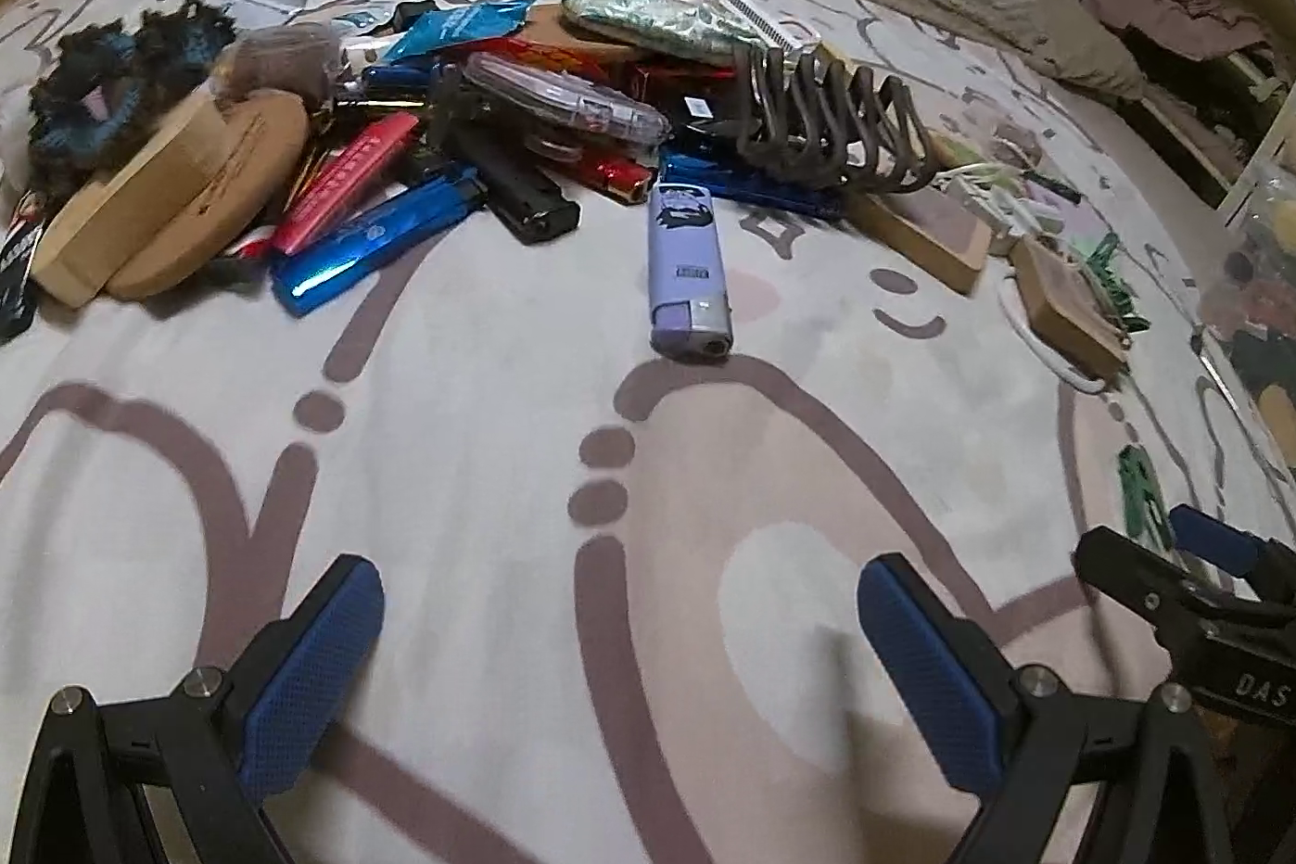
If the lilac lighter located at <686, 267> and the blue lighter located at <370, 245> were accidentally swapped, on which side of the blue lighter located at <370, 245> would the lilac lighter located at <686, 267> then be, right or left? left
If the robot finishes with the lilac lighter located at <686, 267> and moves on to the blue lighter located at <370, 245>, is its sideways motion in the image to the left or right? left
If a spotlight crossed the photo starting at the left edge, would it light the tan wooden case located at <176, 196> before or after lighting the centre? before
Suppose the image is mirrored across its horizontal midline. Is the tan wooden case located at <176, 196> then left or right of centre? left
